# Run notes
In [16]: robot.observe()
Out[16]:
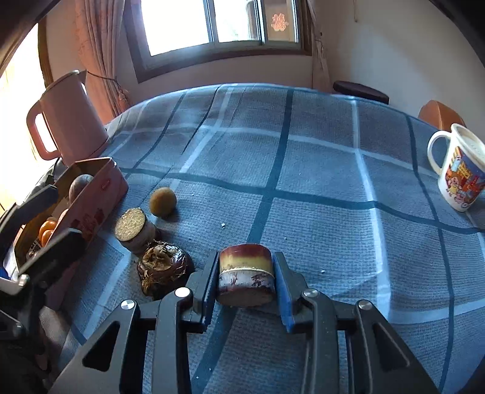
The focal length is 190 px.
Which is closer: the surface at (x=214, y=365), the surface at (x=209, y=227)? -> the surface at (x=214, y=365)
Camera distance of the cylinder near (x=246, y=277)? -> 9.2 cm
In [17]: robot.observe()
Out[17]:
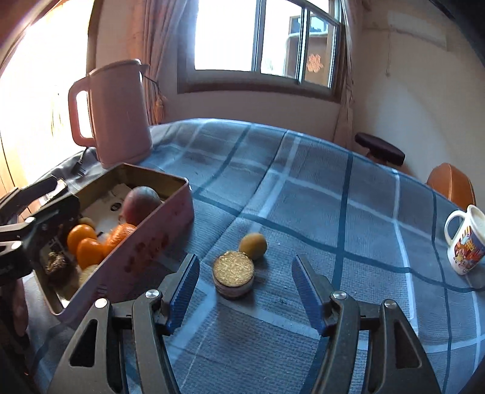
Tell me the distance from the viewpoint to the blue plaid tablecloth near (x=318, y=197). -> 26.3 cm
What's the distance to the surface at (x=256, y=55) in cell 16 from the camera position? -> 115.1 cm
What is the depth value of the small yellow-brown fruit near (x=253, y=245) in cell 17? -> 17.3 cm
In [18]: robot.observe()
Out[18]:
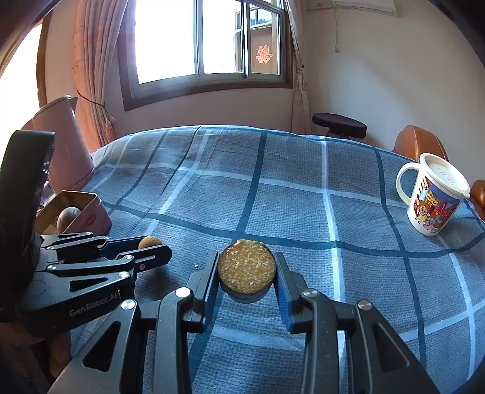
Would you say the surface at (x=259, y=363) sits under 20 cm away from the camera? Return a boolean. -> true
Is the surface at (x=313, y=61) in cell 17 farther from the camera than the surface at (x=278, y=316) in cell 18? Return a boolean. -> true
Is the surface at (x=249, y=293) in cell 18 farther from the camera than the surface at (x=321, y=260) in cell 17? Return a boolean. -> false
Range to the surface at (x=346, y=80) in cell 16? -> 159.7 cm
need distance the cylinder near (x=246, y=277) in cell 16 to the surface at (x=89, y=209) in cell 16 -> 18.9 cm
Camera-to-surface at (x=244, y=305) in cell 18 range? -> 13.8 cm
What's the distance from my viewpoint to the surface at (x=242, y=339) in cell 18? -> 11.5 cm
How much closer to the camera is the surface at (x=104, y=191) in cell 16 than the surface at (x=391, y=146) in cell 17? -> 129.4 cm
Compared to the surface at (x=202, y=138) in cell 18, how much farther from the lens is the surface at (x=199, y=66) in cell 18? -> 75.7 cm
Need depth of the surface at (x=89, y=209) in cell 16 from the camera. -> 15.6 cm
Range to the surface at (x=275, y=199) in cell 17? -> 25.2 cm
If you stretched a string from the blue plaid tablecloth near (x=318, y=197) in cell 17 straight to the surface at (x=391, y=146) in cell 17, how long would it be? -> 202.2 cm
